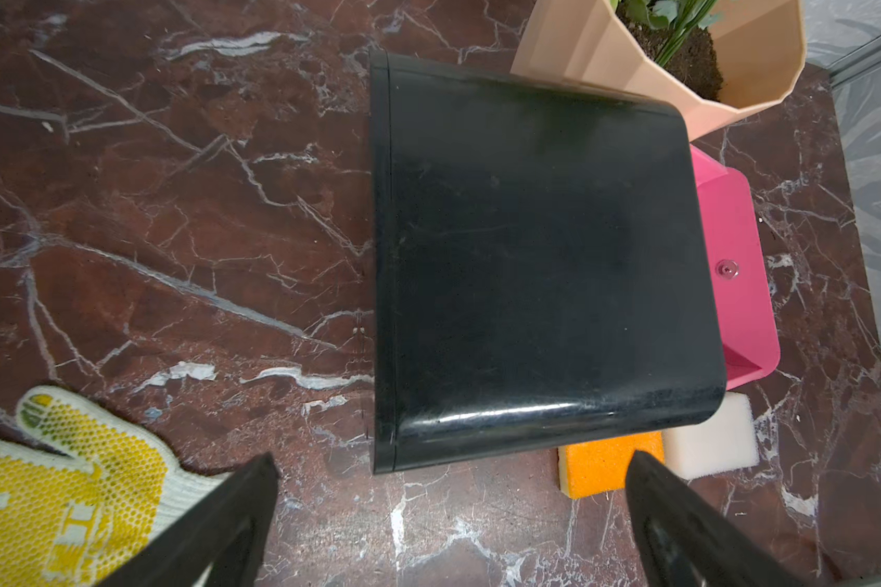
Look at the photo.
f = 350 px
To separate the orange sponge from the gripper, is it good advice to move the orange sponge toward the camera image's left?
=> no
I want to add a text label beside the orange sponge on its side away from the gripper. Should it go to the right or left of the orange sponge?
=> right
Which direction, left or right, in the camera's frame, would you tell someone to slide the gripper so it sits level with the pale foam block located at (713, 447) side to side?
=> right
